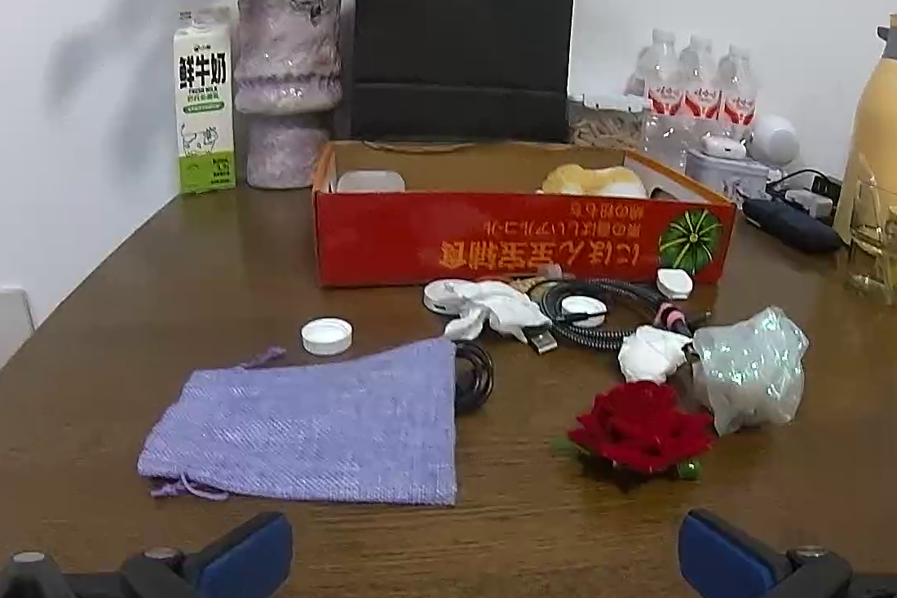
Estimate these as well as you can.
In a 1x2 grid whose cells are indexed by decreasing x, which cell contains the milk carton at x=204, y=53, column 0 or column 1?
column 1

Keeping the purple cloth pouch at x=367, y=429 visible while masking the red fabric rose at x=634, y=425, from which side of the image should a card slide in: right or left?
right

